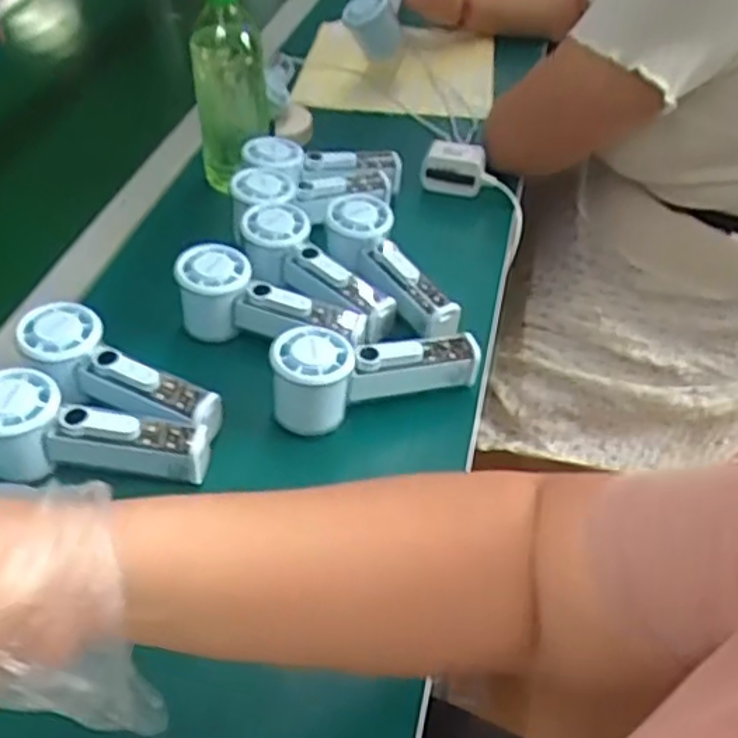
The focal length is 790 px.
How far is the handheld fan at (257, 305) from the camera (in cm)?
61.0
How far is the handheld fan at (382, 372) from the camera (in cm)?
56.9
